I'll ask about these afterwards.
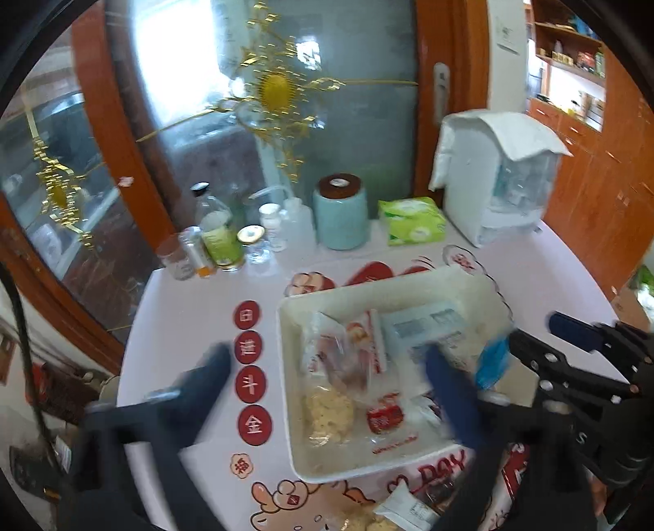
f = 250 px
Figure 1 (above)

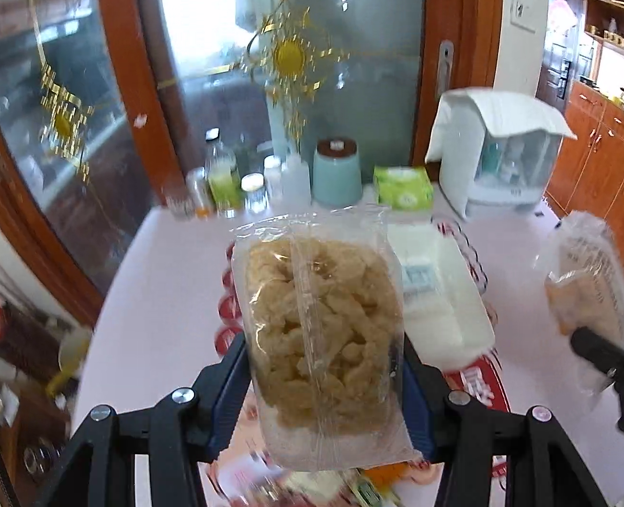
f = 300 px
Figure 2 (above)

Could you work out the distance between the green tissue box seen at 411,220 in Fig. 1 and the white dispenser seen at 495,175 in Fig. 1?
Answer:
It's about 195 millimetres.
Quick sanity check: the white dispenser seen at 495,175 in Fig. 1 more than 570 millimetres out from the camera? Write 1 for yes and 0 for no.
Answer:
0
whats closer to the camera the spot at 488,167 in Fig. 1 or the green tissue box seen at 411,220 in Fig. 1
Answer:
Closer: the spot at 488,167 in Fig. 1
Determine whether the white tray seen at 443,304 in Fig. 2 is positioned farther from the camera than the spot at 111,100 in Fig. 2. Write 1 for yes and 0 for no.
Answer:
0
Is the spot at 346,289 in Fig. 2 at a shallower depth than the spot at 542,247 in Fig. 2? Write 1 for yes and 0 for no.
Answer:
1
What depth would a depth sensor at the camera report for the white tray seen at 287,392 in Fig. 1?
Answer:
The white tray seen at 287,392 in Fig. 1 sits about 264 millimetres away.
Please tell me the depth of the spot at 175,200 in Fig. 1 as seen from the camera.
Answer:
That's 465 millimetres.
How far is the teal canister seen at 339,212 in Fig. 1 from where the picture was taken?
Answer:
About 450 millimetres.
